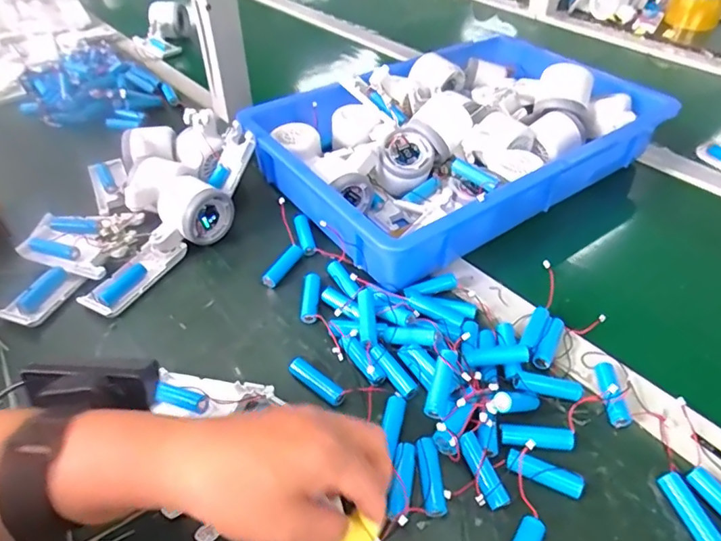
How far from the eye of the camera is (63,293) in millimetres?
476

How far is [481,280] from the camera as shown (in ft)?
1.601

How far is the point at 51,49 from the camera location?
842mm

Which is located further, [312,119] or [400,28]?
[400,28]

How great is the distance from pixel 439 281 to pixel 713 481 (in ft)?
0.807

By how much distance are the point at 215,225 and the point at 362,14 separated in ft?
4.334

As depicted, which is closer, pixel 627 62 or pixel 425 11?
pixel 627 62

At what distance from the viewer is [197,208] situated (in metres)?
0.497

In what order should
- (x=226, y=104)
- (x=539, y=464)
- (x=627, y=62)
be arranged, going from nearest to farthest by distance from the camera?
(x=539, y=464)
(x=226, y=104)
(x=627, y=62)

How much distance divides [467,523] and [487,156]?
1.240 ft

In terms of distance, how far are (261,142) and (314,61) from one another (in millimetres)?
851

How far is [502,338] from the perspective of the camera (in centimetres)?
42.2

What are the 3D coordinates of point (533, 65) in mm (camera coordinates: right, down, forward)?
(243, -288, 726)

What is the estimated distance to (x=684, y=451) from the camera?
0.369 meters

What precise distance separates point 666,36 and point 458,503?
3.090 feet

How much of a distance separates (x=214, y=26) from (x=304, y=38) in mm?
673

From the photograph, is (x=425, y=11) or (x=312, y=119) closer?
(x=312, y=119)

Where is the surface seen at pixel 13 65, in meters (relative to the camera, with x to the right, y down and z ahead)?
(-0.545, -0.321, 0.813)

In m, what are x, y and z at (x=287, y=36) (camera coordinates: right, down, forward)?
(-0.168, -0.541, 1.195)

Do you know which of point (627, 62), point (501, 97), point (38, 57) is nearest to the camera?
point (501, 97)

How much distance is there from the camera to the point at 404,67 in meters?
0.654

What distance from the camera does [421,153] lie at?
0.545 m

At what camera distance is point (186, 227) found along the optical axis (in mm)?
496
